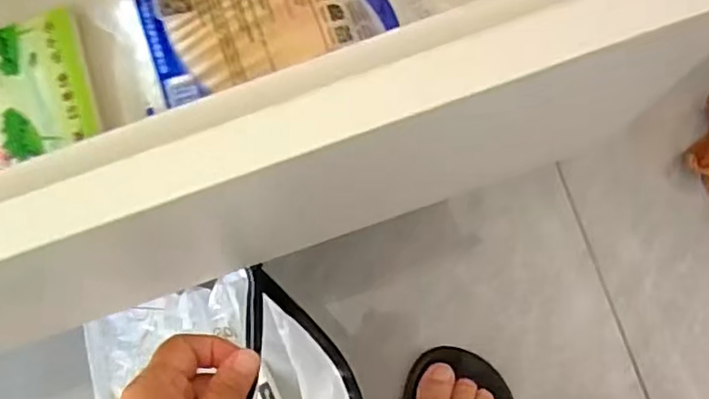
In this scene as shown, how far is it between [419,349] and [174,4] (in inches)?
15.26

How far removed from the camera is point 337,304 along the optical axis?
586 mm

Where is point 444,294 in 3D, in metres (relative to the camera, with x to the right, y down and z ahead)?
(0.082, 0.089, 0.590)

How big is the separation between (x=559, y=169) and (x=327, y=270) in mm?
233

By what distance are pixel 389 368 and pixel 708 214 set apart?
329 mm

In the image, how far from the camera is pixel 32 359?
65.8 centimetres

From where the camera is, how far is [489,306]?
58.5cm

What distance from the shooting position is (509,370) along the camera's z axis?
0.57 metres

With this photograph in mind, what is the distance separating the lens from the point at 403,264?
596 mm

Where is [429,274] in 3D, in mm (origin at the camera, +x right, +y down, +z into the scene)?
(69, 71, 594)

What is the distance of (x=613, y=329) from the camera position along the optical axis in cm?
57.9

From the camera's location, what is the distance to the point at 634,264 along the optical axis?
0.59 m

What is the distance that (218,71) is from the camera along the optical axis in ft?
0.95

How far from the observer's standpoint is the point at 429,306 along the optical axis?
1.935 feet

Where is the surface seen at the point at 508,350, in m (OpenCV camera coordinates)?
(0.139, 0.138, 0.575)

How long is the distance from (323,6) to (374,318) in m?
0.35

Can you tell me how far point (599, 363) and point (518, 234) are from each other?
0.448ft
